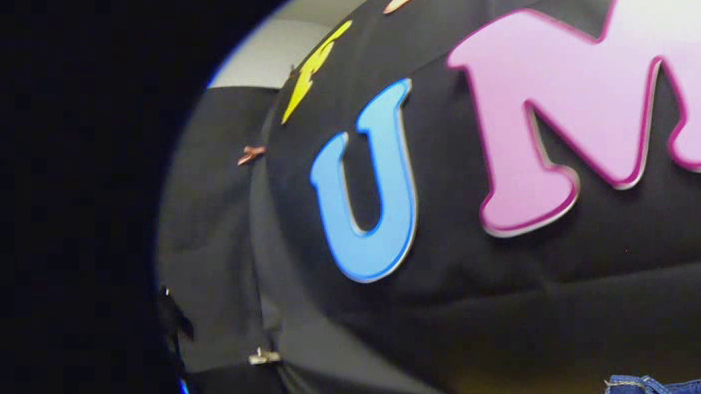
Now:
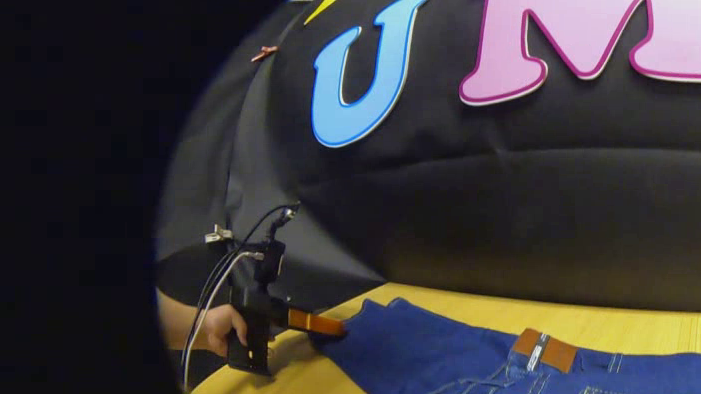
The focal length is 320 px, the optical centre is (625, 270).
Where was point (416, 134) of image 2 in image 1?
[449, 269]
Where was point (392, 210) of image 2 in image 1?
[441, 345]
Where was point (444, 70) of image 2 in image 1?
[457, 188]
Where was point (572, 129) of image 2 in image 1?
[629, 247]
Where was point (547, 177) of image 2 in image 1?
[613, 304]
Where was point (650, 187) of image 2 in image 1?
out of view
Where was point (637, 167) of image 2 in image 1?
out of view
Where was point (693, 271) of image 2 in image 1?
out of view
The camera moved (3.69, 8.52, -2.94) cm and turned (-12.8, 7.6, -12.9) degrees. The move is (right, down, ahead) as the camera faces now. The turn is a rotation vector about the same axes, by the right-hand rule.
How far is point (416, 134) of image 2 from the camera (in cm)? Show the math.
In image 1: (449, 269)
Lens distortion: too large to triangulate
Depth ≈ 36.5 cm
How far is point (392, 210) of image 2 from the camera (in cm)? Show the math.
In image 1: (441, 345)
Lens distortion: too large to triangulate
Depth ≈ 44.7 cm
